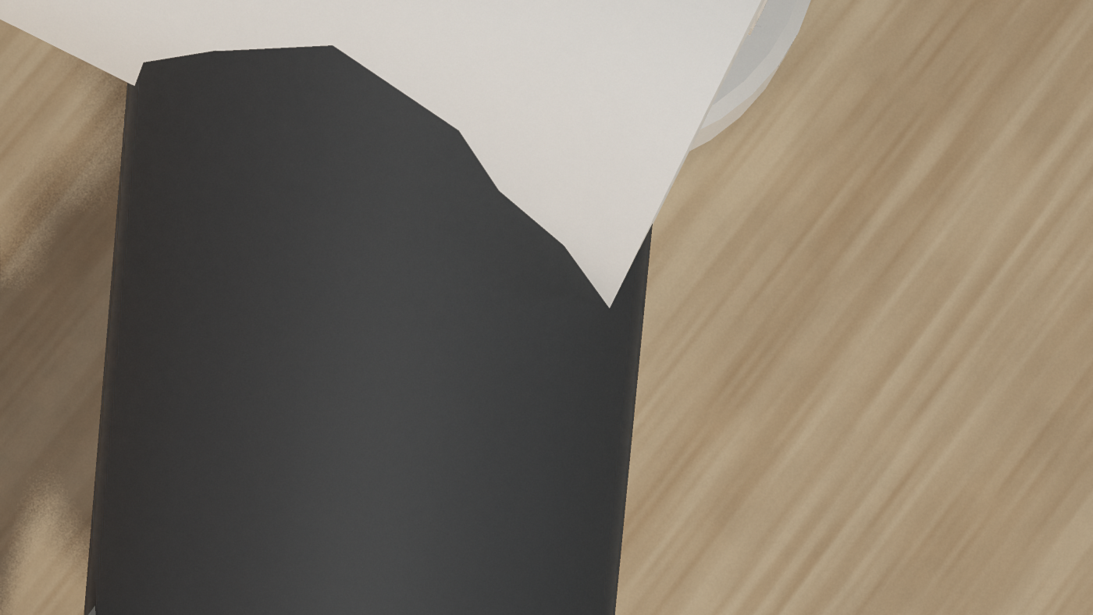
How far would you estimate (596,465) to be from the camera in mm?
352

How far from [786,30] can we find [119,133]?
0.652 feet

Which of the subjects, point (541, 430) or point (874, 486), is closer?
point (541, 430)

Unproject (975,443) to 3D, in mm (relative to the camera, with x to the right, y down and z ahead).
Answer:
(127, 40, 741)

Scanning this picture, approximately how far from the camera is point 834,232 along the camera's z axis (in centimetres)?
74.9

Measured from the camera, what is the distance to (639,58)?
31.8 centimetres

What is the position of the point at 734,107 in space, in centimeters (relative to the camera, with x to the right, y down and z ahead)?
(5.4, -5.8, 72.2)

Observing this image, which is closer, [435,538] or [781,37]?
[435,538]

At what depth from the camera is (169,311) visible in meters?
0.342

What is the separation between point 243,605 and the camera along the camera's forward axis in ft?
1.103

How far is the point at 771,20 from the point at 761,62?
0.013m

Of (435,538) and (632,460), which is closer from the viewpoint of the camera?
(435,538)

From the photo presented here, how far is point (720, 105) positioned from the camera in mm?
719

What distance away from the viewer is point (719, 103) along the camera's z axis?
28.28 inches

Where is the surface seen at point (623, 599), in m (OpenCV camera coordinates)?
(0.022, 0.085, 0.728)

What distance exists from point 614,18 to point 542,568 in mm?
78

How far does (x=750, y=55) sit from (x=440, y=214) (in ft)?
1.315

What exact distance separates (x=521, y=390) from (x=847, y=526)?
41.0cm

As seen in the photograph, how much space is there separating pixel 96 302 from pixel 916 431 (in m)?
0.244

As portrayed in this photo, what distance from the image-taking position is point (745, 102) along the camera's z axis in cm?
72.9

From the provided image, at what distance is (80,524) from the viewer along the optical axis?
0.723m
